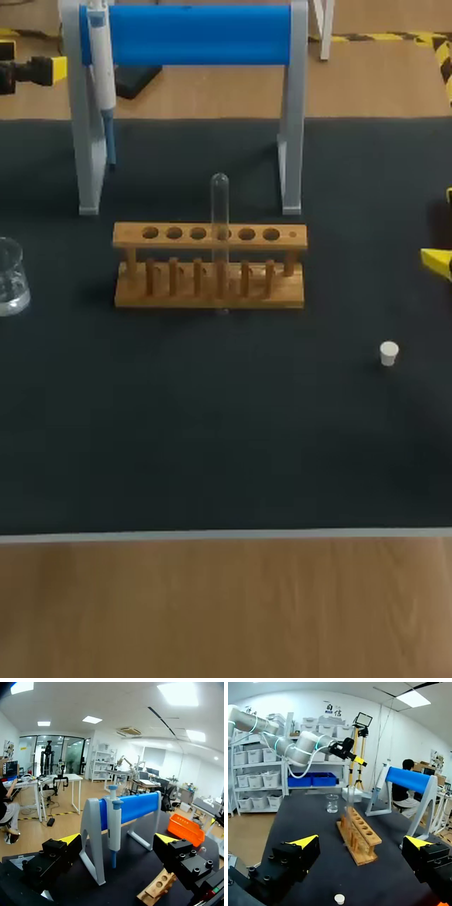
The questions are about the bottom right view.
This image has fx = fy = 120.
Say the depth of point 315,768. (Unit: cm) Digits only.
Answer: 246.1
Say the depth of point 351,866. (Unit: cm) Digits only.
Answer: 29.5
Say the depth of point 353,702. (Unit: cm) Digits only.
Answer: 214.1
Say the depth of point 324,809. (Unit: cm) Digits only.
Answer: 65.3
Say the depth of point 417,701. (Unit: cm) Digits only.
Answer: 156.7
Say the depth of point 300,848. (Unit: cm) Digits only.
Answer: 7.4
